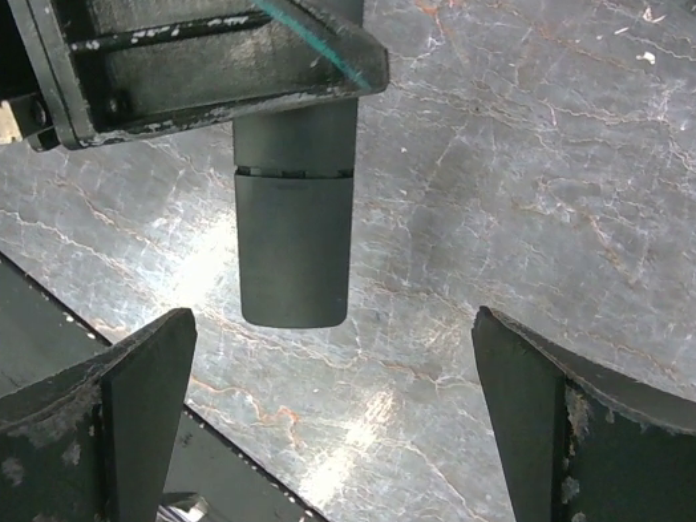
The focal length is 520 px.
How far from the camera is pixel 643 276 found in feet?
1.036

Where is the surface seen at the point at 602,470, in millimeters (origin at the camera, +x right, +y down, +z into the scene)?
(39, 32, 79)

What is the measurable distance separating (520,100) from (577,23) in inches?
2.23

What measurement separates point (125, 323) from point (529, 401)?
29.9cm

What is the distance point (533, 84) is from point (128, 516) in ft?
1.012

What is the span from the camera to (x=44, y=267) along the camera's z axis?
345 millimetres

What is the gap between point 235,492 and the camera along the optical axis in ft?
1.119

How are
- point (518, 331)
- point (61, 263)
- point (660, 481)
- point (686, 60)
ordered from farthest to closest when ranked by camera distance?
point (61, 263), point (686, 60), point (518, 331), point (660, 481)

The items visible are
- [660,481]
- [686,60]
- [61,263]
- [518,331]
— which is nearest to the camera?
[660,481]

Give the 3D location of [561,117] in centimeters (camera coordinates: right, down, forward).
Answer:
(12.9, -8.7, 31.5)

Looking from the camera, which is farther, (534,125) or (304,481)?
(304,481)

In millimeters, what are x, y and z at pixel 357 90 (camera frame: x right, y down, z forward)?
(3, -47, 143)

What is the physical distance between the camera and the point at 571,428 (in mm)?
89

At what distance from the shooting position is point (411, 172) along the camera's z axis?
32.4cm

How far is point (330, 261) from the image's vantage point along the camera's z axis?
0.174 metres

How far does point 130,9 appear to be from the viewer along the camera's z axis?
0.128m

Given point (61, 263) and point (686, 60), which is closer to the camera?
point (686, 60)

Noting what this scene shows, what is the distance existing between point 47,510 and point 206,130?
28.9cm

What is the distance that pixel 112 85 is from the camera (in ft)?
0.435

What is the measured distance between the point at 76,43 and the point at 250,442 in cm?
27.8

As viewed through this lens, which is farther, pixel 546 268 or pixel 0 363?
pixel 0 363

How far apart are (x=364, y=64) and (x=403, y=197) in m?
0.187

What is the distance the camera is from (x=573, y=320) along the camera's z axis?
12.62 inches
